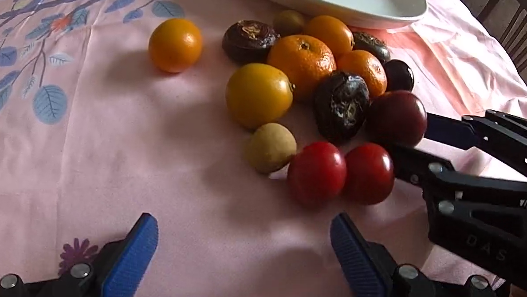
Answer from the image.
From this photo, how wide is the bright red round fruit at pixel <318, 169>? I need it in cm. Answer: 3.0 centimeters
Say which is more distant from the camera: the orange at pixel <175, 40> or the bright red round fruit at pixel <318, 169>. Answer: the orange
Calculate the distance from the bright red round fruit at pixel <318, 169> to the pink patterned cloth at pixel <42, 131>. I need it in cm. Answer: 16.7 centimeters
